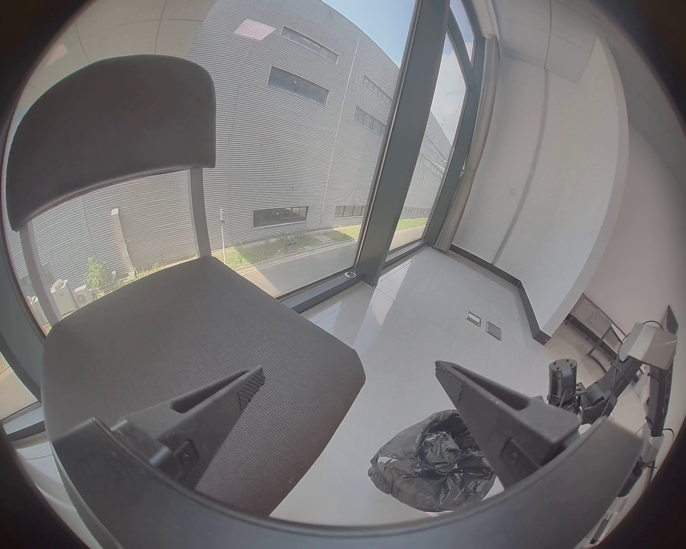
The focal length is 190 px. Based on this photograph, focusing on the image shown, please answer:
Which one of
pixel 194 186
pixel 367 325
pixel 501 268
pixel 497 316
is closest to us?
pixel 194 186

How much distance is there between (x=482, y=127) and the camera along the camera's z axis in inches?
53.83

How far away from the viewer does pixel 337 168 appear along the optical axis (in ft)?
2.37

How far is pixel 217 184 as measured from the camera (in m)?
0.42

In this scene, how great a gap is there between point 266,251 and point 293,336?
1.763 feet

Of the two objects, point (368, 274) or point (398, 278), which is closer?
point (368, 274)

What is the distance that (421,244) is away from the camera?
2.09 metres

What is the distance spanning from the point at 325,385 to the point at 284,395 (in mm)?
40

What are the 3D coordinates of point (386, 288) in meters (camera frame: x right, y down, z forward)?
(0.283, 0.088, 1.187)

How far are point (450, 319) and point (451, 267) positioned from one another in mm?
978

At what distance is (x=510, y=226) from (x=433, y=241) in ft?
3.40

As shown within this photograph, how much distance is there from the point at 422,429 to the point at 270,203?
75.2cm

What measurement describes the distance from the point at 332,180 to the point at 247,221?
1.301ft

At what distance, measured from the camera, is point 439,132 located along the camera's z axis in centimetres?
127.7

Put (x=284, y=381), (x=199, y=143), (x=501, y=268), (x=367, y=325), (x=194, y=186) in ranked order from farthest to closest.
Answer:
(x=501, y=268)
(x=367, y=325)
(x=194, y=186)
(x=199, y=143)
(x=284, y=381)

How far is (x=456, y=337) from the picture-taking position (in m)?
0.91

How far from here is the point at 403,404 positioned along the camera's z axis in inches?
21.93

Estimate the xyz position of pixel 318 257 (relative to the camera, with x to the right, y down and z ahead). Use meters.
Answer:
(-0.121, -0.084, 0.913)

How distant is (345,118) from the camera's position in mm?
606

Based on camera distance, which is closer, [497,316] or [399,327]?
[399,327]

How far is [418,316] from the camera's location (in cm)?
100.1

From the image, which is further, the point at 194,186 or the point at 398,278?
the point at 398,278

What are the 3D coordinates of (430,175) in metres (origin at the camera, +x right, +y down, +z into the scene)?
(0.838, -0.947, 1.537)
